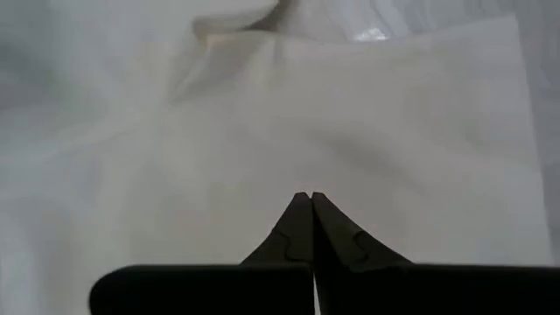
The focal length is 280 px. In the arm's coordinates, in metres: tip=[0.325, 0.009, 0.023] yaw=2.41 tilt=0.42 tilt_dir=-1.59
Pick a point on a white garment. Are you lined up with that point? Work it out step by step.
White garment: pixel (162, 157)
Where the gripper would land: (328, 185)
Offset right in the picture ≈ -0.110 m
Offset up in the picture ≈ 0.014 m
Picture right, in the arm's axes = (cos(yaw), sin(yaw)) = (cos(2.41), sin(2.41)) = (-0.744, 0.668)
Picture up, in the arm's axes = (-sin(yaw), cos(yaw)) = (-0.668, -0.744)
Move = offset right · picture right + offset up · picture up = -0.110 · (-0.744, 0.668) + 0.014 · (-0.668, -0.744) = (0.072, -0.084) m
Goal = tip + move = (0.325, 0.009) + (0.072, -0.084) = (0.397, -0.075) m
Distance to move = √(0.072² + (-0.084)²) = 0.111 m
Lined up (within 0.02 m)? 0.111 ≥ 0.02, so no
